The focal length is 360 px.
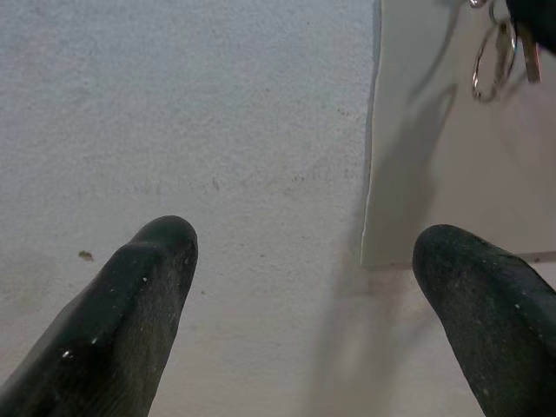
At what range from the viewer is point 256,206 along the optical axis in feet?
0.75

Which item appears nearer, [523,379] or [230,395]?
[523,379]

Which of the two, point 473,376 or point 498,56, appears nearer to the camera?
point 473,376

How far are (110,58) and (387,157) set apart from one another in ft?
0.55

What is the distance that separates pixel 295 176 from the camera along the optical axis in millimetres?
223

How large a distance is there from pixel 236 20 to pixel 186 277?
147 mm

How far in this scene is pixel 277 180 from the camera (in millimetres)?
223

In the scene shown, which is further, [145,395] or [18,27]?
[18,27]

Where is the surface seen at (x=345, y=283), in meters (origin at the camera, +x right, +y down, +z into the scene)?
(0.047, 0.057, 0.264)

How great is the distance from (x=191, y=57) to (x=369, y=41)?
98mm

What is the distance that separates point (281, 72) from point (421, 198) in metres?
0.13

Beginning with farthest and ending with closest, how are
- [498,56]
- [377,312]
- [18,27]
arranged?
[377,312], [498,56], [18,27]

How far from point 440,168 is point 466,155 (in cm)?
1.9

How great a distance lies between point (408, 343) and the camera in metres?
0.30

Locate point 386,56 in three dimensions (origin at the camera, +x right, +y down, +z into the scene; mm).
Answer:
(59, -87, 200)

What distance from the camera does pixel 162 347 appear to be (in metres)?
0.08

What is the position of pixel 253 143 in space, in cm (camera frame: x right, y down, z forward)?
(-1.7, -3.8, 21.1)

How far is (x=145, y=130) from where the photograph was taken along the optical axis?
199 millimetres

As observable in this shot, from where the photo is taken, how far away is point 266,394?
0.30 meters

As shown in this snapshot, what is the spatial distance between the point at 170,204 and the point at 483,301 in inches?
7.26

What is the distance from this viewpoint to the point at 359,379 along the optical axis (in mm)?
309

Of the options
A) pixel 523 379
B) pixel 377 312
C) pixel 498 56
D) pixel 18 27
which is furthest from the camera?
pixel 377 312

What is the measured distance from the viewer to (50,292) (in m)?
0.23
